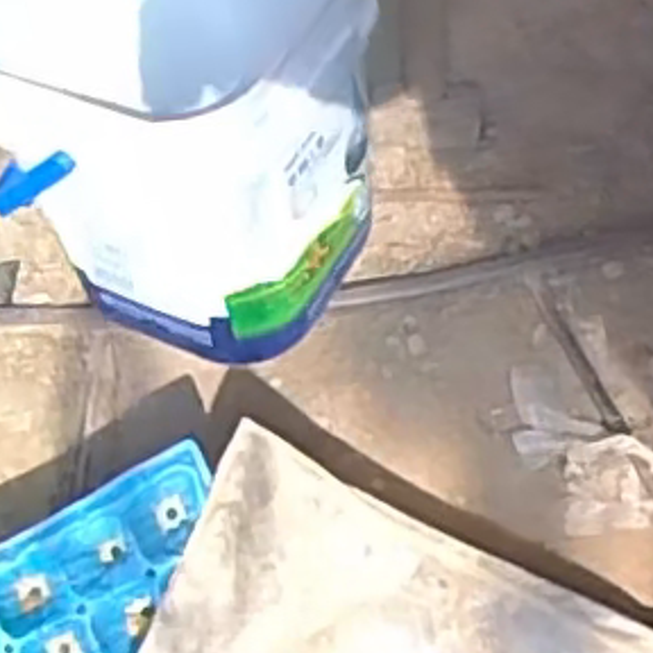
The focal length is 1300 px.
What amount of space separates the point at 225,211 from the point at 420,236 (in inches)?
9.62

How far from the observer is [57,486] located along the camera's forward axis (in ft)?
3.201

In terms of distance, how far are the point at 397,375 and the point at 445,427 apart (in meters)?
0.051

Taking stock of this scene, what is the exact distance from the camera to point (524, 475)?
0.954 meters

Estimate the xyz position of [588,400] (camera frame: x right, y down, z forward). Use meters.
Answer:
(0.190, 0.052, 0.969)

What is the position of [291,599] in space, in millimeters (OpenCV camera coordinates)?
(-22, 167, 824)

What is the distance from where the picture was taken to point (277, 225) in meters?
0.850

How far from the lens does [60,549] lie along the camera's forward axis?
81.5cm

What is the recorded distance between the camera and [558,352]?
3.226 ft

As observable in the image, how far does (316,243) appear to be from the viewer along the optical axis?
891mm

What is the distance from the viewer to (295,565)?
82.6 cm

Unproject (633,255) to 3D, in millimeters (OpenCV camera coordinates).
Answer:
(238, -57, 1023)

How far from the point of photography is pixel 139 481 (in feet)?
2.658

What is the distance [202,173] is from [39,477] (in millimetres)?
299

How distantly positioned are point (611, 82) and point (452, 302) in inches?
9.51

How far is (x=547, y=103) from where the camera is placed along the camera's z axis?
42.06 inches

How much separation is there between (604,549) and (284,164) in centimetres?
34.9
